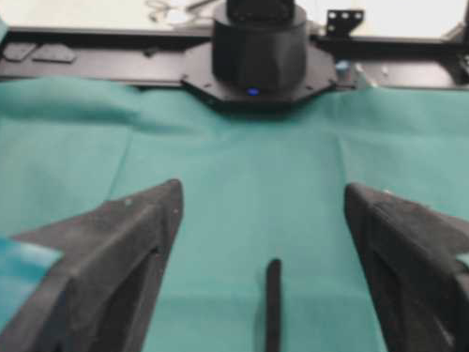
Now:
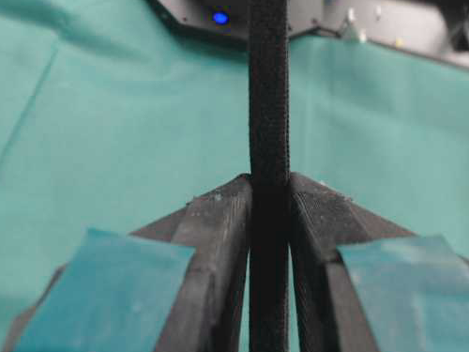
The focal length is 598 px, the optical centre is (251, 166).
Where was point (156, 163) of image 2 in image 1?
[224, 194]
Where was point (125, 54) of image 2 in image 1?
[184, 131]
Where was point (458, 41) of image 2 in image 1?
[460, 77]
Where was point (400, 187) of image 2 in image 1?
[435, 178]
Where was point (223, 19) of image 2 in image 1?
[256, 92]
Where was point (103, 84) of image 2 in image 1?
[171, 152]
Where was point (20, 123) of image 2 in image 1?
[112, 186]
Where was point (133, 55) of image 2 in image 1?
[191, 130]
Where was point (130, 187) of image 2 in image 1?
[208, 212]
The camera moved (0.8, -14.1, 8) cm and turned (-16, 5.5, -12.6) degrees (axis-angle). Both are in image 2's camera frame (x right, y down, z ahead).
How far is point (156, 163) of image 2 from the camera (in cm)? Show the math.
Match in image 1: (224, 194)
Lens distortion: small
With the camera's turn undone = (224, 194) rotated by (16, -5.5, 12.6) degrees = (178, 12)
Disparity in y = 12 - 163 = -151 px
Pixels from centre = 12 - 166 = -154 px
Depth = (focal length × move down - pixels from centre × move ahead) / disparity = (598 × (-14.1) - (-154) × 8) / (-151) = (-8431.8 - (-1232)) / (-151) = -7199.8 / (-151) = 47.7 cm
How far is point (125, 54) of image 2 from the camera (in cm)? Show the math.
Match in image 1: (184, 131)
Lens distortion: small
With the camera's turn undone = (184, 131) rotated by (16, -5.5, 12.6) degrees = (149, -67)
Disparity in y = -67 - 54 = -121 px
Pixels from centre = -67 - 166 = -233 px
Depth = (focal length × move down - pixels from centre × move ahead) / disparity = (598 × (-14.1) - (-233) × 8) / (-121) = (-8431.8 - (-1864)) / (-121) = -6567.8 / (-121) = 54.3 cm
